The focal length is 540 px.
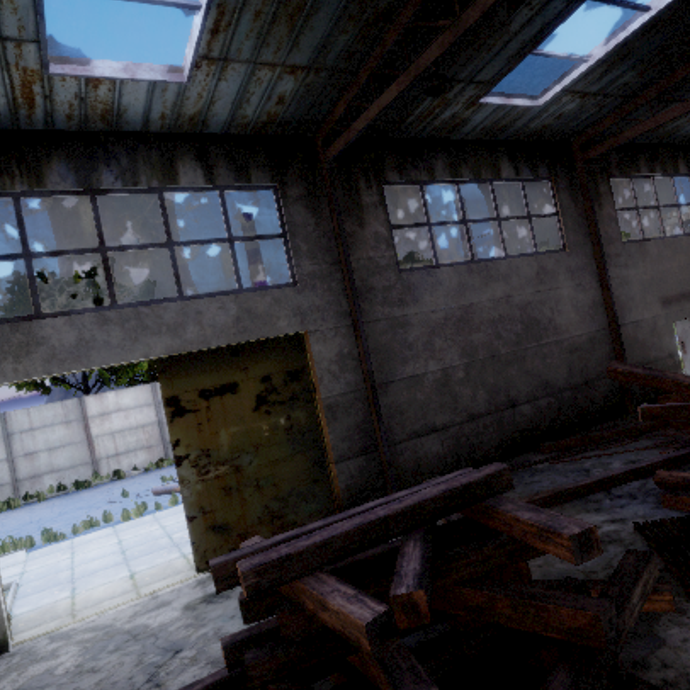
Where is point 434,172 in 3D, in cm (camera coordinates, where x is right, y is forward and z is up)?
(216, 1271, 410)

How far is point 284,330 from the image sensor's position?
35.2 feet

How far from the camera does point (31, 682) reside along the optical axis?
7.32 m

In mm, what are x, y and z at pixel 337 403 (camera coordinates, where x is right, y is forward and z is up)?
(-108, 11063, -1175)

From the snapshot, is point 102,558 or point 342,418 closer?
point 342,418

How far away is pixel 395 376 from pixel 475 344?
2.37 metres

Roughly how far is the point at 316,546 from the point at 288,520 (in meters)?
6.38

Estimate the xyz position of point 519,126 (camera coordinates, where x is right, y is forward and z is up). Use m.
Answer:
(4.40, 13.23, 5.47)

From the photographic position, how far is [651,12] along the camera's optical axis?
9.66 metres

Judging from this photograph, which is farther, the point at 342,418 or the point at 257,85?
the point at 342,418

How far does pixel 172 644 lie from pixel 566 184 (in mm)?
14002

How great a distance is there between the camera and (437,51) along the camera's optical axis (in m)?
7.66

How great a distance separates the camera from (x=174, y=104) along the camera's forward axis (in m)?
9.33

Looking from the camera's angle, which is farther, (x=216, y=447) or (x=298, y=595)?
(x=216, y=447)

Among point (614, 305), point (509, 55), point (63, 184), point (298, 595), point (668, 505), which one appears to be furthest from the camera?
point (614, 305)

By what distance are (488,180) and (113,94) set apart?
28.6 feet

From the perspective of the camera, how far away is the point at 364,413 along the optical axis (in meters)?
11.3

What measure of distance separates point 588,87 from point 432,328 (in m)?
6.60

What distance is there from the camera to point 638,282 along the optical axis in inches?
617

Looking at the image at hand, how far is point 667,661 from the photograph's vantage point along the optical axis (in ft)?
15.8

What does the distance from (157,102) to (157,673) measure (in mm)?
8375

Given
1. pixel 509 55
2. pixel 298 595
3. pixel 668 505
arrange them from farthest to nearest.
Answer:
pixel 509 55 → pixel 668 505 → pixel 298 595

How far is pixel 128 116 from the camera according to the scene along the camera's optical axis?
9391 millimetres
